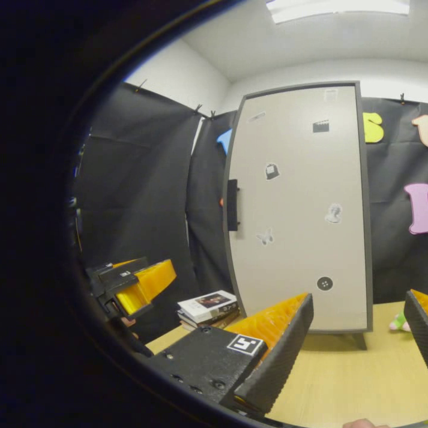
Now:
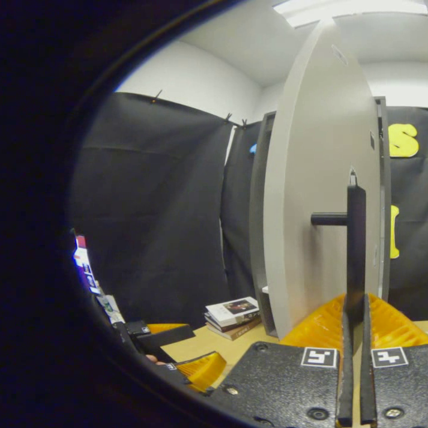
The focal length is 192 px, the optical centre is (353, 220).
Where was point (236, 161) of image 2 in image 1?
[202, 152]
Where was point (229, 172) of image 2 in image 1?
[194, 163]
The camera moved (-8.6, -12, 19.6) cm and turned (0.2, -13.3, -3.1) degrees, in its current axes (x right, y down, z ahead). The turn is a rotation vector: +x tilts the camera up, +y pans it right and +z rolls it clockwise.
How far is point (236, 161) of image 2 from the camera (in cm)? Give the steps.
In image 1: (202, 152)
Lens distortion: too large to triangulate
Depth: about 47.0 cm
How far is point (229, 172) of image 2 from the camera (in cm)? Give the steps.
In image 1: (194, 163)
Lens distortion: too large to triangulate
Depth: about 47.1 cm
